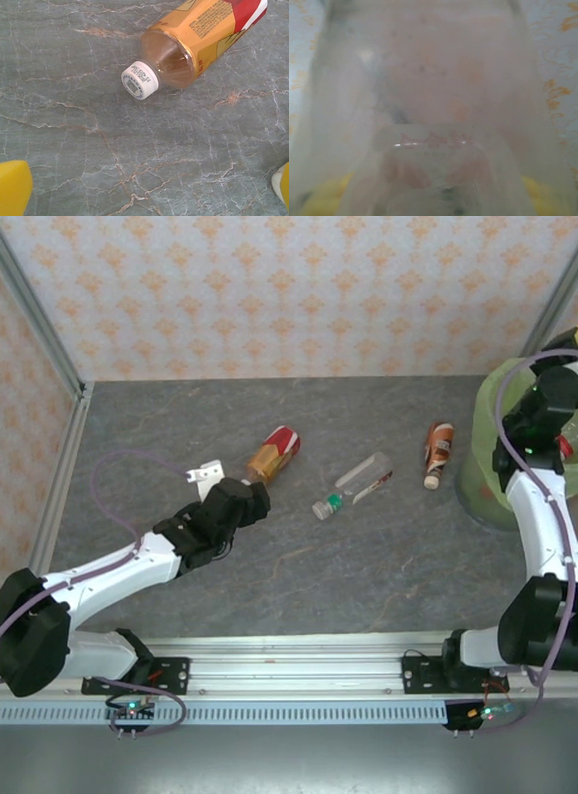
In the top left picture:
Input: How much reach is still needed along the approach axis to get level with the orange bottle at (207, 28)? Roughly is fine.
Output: Still 6 in.
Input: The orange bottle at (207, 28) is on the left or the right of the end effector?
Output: From what I can see, right.
